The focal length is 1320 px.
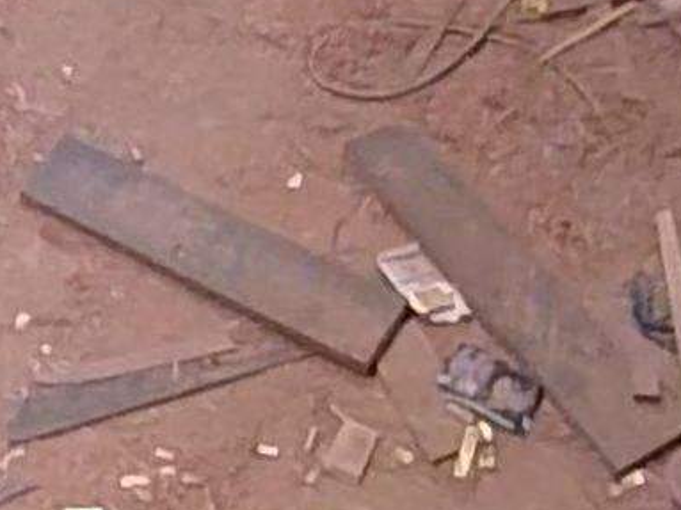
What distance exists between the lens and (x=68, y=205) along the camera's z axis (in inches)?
68.34

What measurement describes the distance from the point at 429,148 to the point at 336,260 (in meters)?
0.219

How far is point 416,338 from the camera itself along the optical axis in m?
1.609

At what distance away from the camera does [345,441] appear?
60.52 inches

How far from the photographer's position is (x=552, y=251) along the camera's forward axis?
5.881ft

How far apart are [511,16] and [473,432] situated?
2.356 ft

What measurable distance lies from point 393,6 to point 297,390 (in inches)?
26.97

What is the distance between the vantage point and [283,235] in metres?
1.725

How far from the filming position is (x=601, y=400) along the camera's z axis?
1.592m

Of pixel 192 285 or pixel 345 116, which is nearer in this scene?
pixel 192 285

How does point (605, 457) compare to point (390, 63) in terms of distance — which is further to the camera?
point (390, 63)

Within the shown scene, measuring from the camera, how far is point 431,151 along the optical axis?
1.795m

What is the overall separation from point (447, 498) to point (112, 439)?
389mm

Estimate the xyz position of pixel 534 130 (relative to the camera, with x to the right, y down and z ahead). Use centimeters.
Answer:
(26.7, -17.3, 187.0)

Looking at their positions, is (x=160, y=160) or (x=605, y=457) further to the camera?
(x=160, y=160)

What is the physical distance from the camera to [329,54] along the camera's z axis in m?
1.938

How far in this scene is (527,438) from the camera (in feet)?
5.109

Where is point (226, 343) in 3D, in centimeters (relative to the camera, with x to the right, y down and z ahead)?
(-13.9, 10.8, 160.3)

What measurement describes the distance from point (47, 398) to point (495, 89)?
2.582 feet

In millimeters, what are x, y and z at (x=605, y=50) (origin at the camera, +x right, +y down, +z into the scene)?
(388, -301, 1995)

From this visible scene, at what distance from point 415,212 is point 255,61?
381 mm
